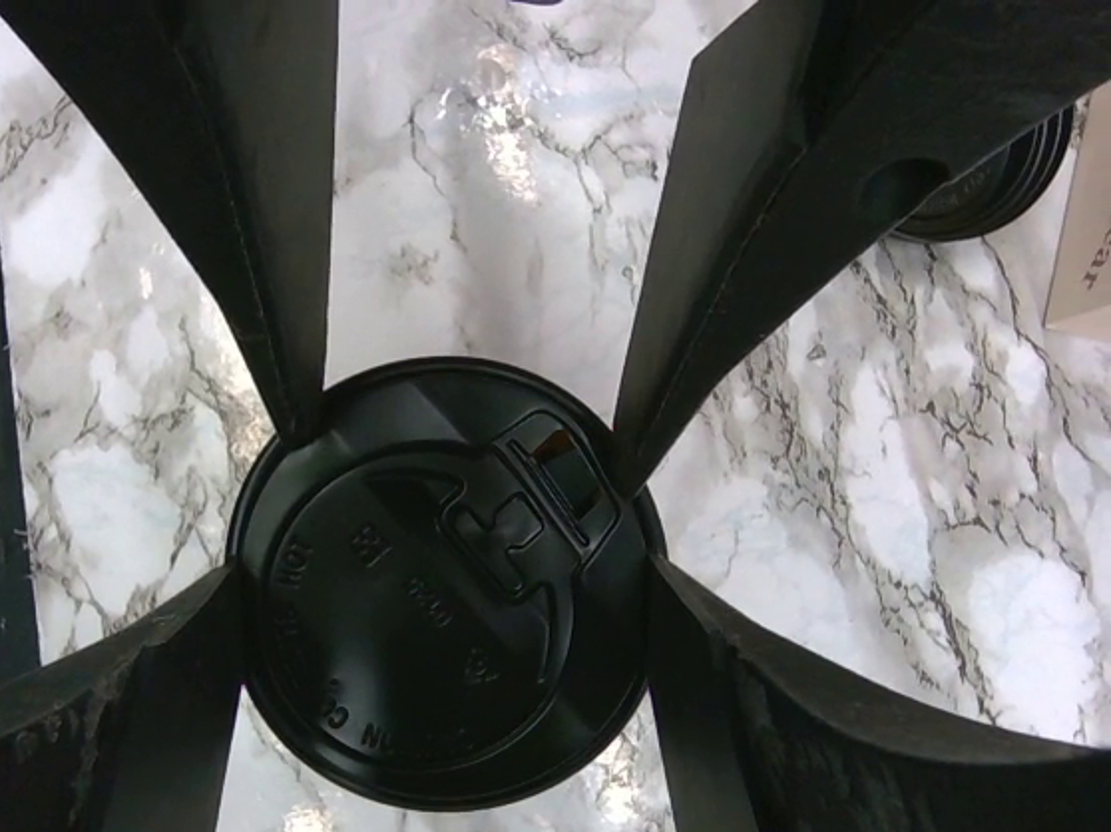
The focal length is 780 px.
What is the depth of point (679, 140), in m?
0.127
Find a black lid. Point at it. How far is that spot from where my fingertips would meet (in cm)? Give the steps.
Where the fingertips would meet: at (447, 585), depth ≈ 14.9 cm
Black lid: at (441, 556), depth ≈ 14.6 cm
Ahead = object depth - fingertip depth = 14.6 - 14.9 = -0.3 cm
Right of the fingertips ≈ -0.1 cm
Down from the fingertips ≈ -0.6 cm
Straight-line distance = sqrt(ahead^2 + right^2 + down^2) = sqrt((-0.3)^2 + (-0.1)^2 + (-0.6)^2) = 0.7 cm
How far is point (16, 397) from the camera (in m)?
0.266
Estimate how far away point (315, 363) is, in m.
0.142
